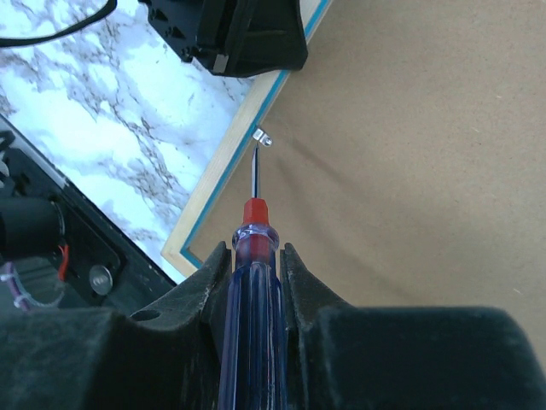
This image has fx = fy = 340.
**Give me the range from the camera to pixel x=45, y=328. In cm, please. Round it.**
Close to 3 centimetres.

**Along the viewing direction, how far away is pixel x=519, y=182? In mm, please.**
I'd say 192 millimetres.

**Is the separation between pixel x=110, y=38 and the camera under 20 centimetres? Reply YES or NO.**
NO

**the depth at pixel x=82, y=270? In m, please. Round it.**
Its depth is about 0.34 metres.

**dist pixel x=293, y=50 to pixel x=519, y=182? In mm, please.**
Roughly 158 millimetres.

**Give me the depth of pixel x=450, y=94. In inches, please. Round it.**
About 8 inches.

